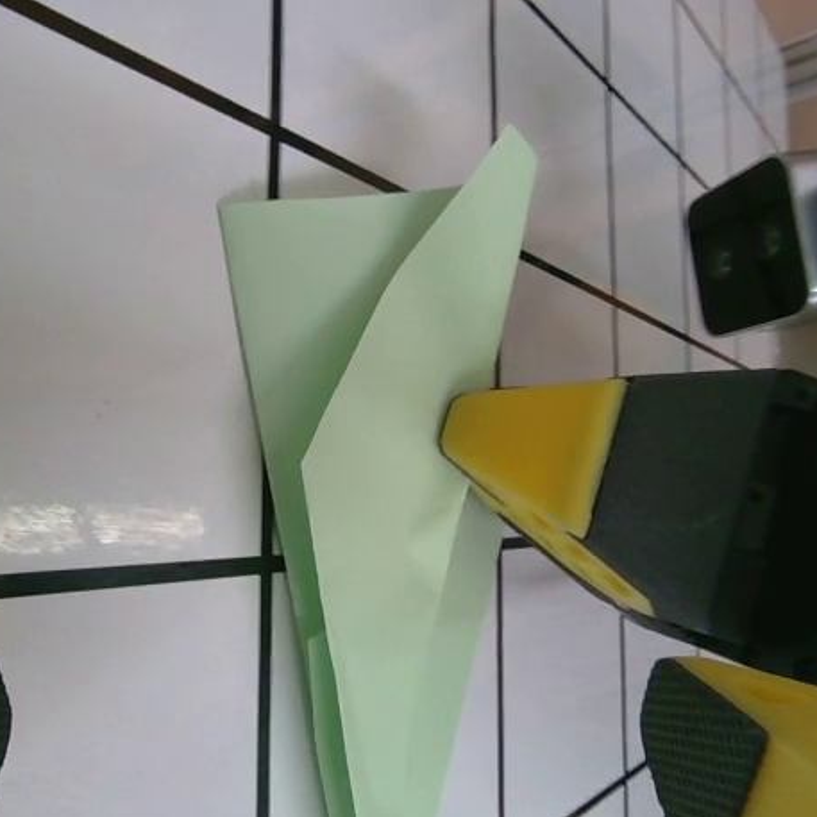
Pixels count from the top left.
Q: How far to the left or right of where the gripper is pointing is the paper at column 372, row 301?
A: Something like 1.3 cm to the right.
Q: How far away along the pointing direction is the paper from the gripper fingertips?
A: About 11.5 cm.
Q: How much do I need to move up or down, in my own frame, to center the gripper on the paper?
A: Estimate: 2.0 cm up.
